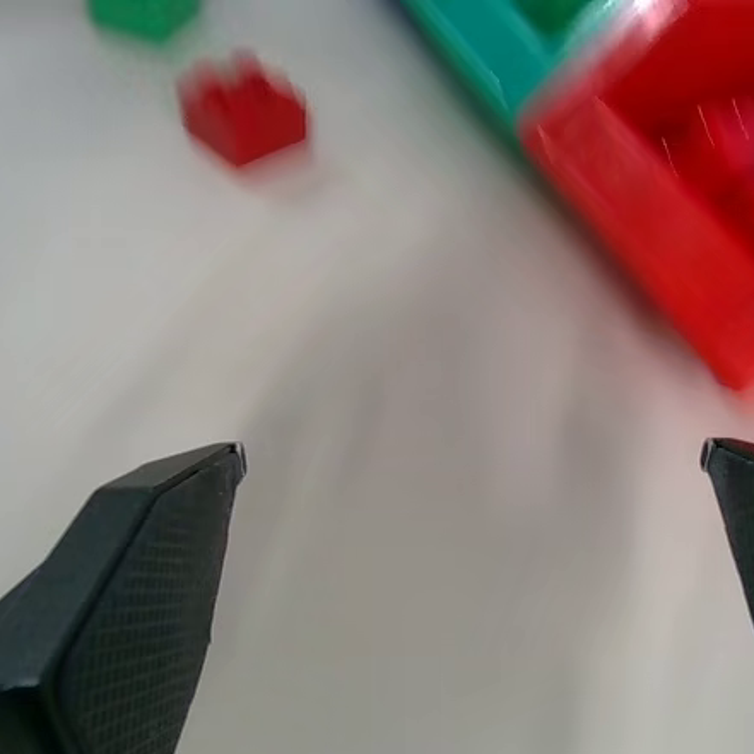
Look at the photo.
What's the grasp width for the red block?
39 mm
I want to know how far the red bin is from the camera.
191 mm
